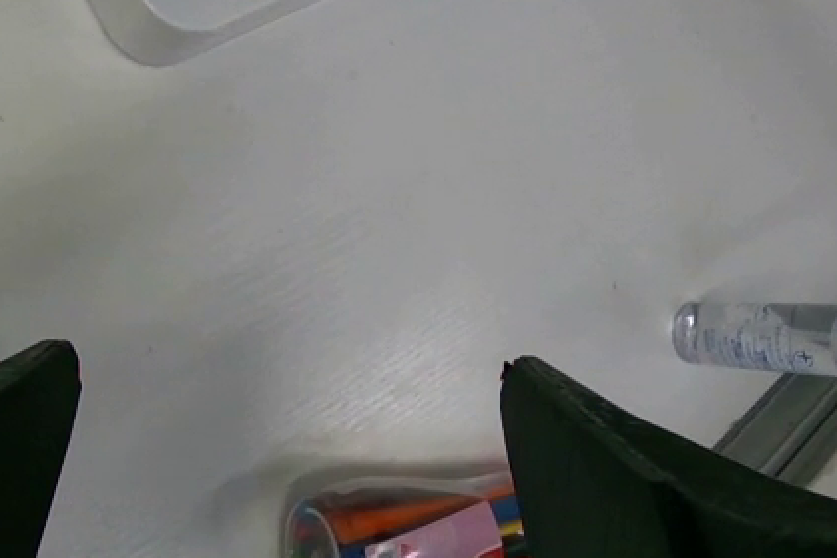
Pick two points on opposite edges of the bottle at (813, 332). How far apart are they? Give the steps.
Real size ≈ 3.0 cm
Opposite edges: (813, 305), (813, 373)
Size in pixels = 373 - 305 = 68 px
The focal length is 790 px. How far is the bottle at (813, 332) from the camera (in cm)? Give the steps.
Distance = focal length · real size / size in pixels = 790 · 3.0 / 68 = 34.9 cm
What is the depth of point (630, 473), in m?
0.09
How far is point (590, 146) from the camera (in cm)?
36.9
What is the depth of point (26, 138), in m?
0.25
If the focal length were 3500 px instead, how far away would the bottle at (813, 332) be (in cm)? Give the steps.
Distance = focal length · real size / size in pixels = 3500 · 3.0 / 68 = 154.4 cm
